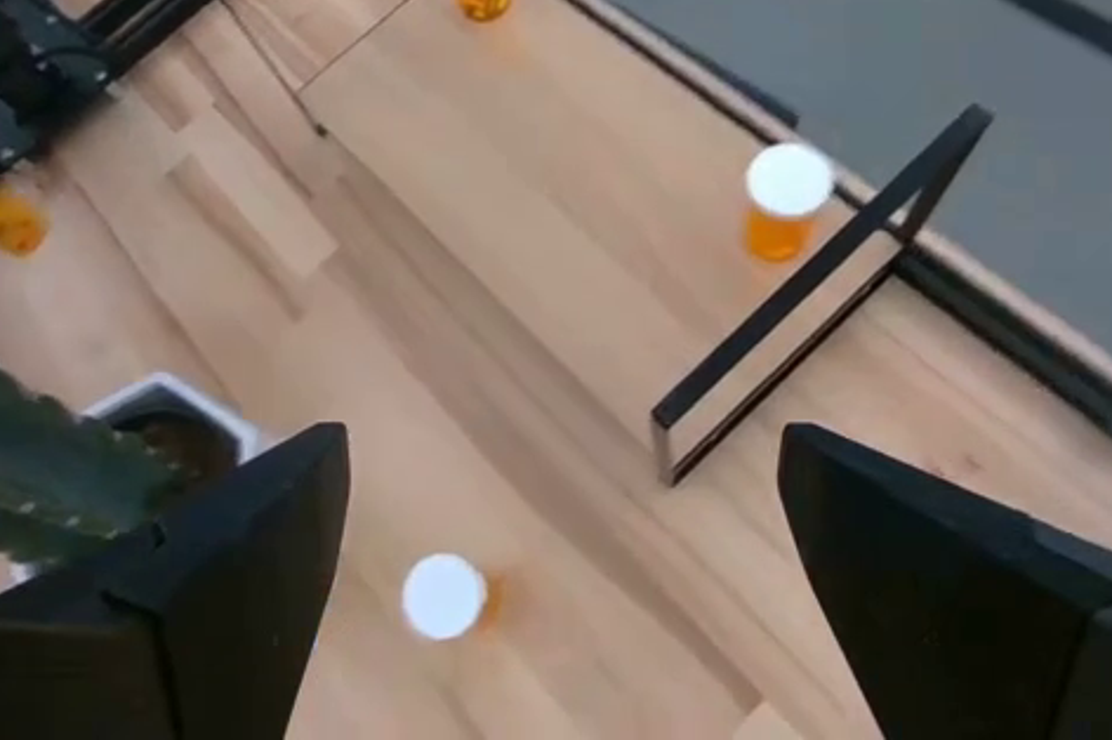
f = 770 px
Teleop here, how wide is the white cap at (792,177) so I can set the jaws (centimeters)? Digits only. 4.4
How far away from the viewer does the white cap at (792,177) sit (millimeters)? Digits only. 413
